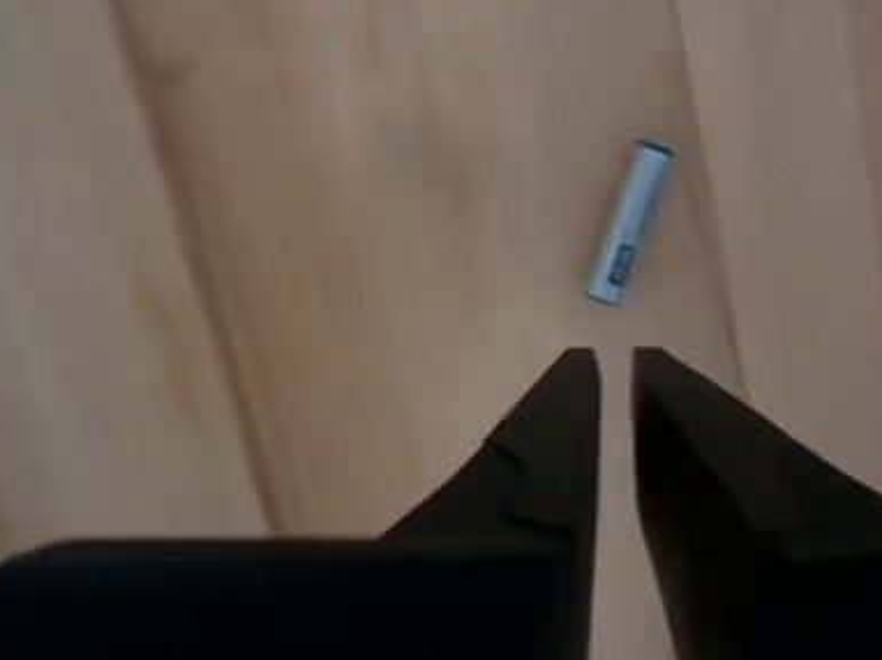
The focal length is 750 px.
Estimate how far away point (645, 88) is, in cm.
19.6
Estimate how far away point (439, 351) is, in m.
0.200
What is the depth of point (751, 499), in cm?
6.4
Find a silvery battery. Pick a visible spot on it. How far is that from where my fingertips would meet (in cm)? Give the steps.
Where the fingertips would meet: pixel (608, 382), depth: about 11.0 cm
Silvery battery: pixel (629, 225), depth: about 19.7 cm
Forward = object depth - fingertip depth = 19.7 - 11.0 = 8.7 cm
Right of the fingertips: about 1.4 cm
Down from the fingertips: about -2.6 cm
Straight-line distance = sqrt(forward^2 + right^2 + down^2) = sqrt(8.7^2 + 1.4^2 + (-2.6)^2) = 9.2 cm
